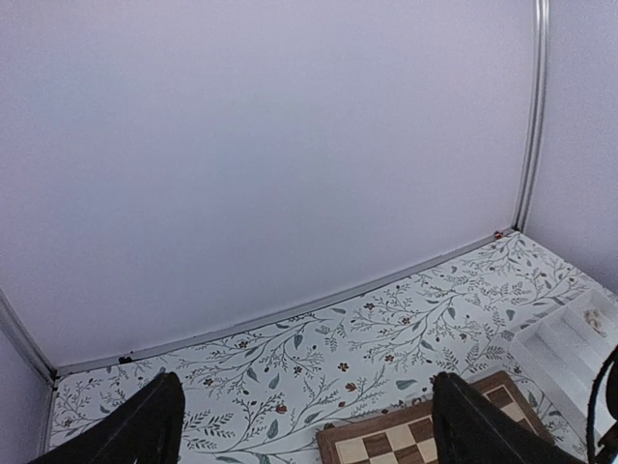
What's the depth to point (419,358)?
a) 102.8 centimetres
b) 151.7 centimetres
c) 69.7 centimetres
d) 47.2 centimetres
d)
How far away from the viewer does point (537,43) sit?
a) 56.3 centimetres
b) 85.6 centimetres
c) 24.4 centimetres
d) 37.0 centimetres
a)
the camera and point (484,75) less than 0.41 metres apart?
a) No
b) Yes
a)
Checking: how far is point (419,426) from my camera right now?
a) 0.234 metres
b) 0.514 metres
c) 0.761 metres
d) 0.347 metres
d)
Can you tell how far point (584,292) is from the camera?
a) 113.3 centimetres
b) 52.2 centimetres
b)
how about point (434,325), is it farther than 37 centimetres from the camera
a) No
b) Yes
b)
